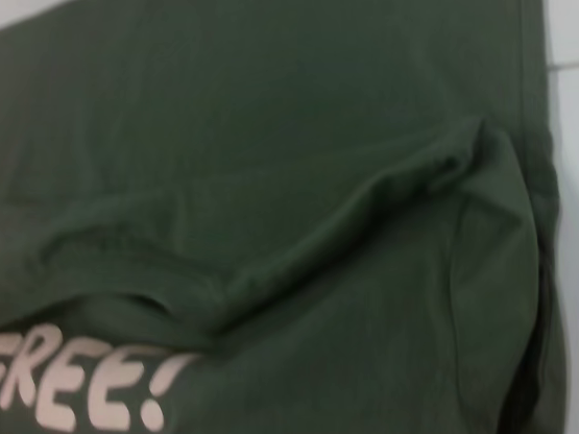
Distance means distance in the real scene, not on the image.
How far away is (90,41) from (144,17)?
5.3 cm

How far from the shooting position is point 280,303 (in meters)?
0.31

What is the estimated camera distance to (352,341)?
28.1cm

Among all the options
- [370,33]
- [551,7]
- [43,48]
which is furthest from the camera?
[43,48]

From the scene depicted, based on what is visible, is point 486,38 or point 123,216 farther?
point 123,216

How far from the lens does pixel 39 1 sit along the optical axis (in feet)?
1.94

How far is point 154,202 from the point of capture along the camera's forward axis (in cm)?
38.5

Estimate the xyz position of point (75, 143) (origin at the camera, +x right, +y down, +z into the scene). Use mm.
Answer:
(-151, -52, 454)

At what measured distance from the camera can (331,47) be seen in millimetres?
387

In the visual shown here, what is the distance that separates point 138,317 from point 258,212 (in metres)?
0.09

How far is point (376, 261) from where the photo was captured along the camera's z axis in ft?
0.98

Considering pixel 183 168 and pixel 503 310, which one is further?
pixel 183 168

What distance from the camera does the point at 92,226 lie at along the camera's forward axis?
15.64 inches

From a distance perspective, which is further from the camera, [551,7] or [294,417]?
[551,7]

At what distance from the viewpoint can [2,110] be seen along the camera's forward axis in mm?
522

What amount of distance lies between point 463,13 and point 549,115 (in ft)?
0.29

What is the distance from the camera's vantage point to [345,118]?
1.156 ft

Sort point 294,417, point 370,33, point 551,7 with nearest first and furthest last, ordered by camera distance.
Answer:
point 294,417 → point 551,7 → point 370,33

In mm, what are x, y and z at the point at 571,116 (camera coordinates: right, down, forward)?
(130, -47, 292)

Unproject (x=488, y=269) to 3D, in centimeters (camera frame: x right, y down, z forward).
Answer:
(8.6, 2.3, 27.0)

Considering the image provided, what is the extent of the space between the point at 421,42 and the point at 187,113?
0.516 ft

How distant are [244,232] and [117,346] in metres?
0.09

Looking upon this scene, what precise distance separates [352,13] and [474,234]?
17.9cm
